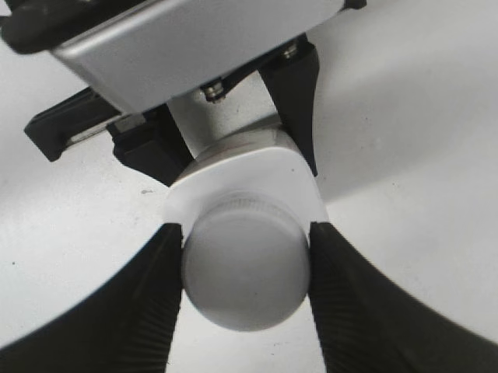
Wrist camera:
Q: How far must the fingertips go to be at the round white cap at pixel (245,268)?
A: 0.7 inches
